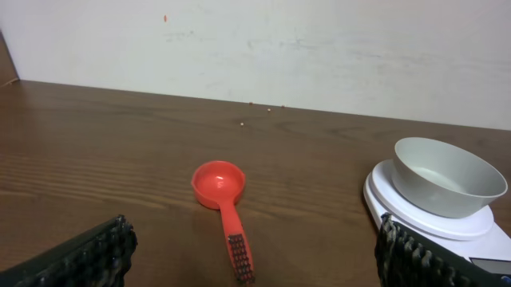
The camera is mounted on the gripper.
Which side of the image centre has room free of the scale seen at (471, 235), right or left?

left

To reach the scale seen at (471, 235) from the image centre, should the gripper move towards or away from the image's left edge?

away from

